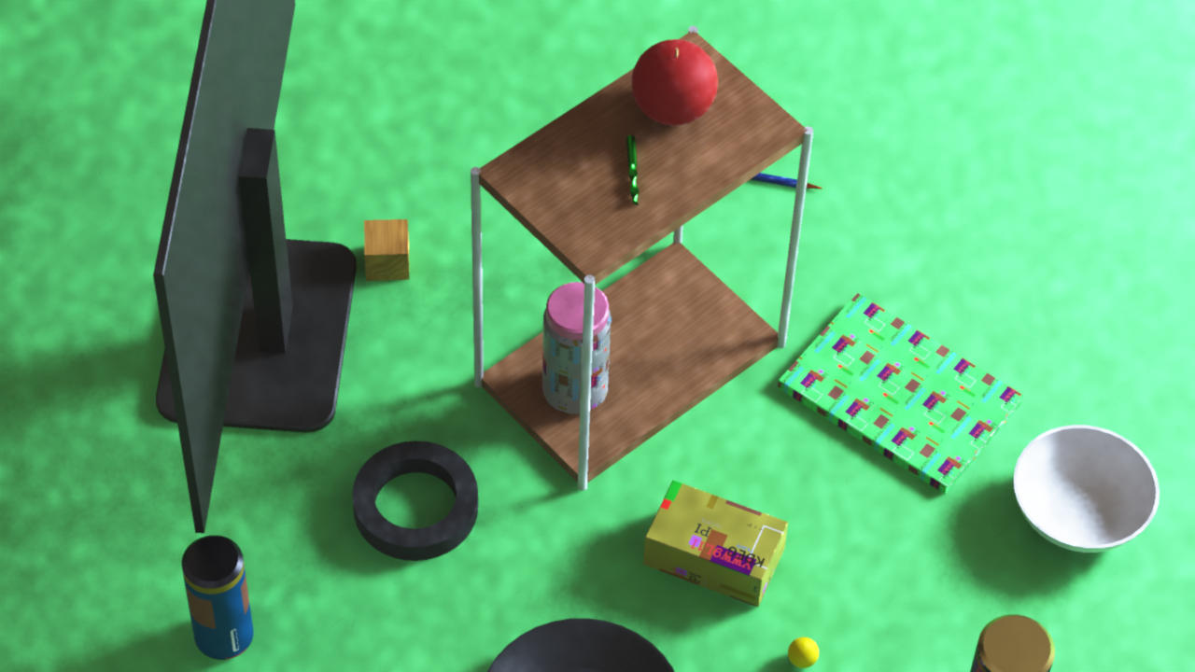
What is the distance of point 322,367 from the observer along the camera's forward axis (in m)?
2.85

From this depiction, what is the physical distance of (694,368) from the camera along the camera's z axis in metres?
2.86

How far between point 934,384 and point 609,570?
0.37m

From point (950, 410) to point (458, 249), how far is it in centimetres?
50.7

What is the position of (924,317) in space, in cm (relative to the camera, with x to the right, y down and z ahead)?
(31.8, -1.8, 291.4)

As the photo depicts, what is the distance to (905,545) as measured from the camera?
2764 mm

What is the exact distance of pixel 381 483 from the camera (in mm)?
2779

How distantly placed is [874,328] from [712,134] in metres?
0.36

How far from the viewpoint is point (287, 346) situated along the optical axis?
9.396ft

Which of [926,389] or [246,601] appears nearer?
[246,601]

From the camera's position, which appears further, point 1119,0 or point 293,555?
point 1119,0

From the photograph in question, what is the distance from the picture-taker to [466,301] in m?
2.91

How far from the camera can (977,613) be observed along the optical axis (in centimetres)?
272.4

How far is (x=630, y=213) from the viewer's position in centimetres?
256.7

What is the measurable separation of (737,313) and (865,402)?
6.16 inches

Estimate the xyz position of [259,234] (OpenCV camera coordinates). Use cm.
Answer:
(-30.5, -9.1, 270.8)

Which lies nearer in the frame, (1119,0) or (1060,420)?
(1060,420)
